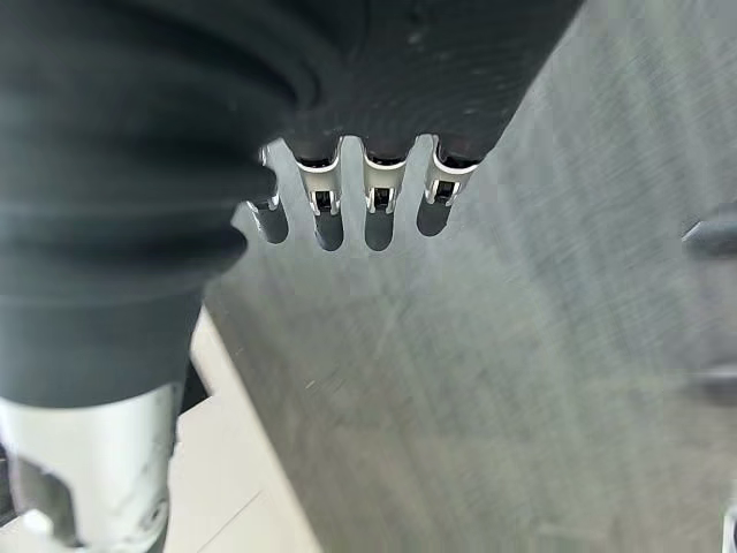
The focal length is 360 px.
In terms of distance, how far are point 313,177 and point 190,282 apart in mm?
86

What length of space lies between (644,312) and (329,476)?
1.038m

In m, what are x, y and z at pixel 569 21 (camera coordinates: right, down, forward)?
(0.044, -0.055, 0.072)

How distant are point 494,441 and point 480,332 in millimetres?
274

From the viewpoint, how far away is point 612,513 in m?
0.725

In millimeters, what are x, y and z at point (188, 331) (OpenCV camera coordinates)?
(-32, 7, 72)

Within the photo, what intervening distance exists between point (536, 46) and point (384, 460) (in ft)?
3.688

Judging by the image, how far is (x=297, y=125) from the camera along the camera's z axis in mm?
78

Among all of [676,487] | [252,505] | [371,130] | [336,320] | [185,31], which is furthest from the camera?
[252,505]

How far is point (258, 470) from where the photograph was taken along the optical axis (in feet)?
4.253

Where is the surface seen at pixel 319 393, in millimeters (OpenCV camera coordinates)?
(-96, 307, 1120)

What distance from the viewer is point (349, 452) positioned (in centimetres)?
113.4

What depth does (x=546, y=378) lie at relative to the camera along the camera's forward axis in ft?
2.316

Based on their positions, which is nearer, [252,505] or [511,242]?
[511,242]

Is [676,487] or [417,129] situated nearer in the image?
[417,129]

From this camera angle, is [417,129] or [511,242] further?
[511,242]

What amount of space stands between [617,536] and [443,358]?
49.2 cm

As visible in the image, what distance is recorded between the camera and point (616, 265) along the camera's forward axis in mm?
577

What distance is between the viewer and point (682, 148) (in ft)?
1.597

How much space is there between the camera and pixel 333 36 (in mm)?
57

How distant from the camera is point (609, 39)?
489mm

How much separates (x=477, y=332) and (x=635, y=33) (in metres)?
0.522

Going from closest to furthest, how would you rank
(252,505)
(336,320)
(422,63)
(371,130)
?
(422,63), (371,130), (336,320), (252,505)
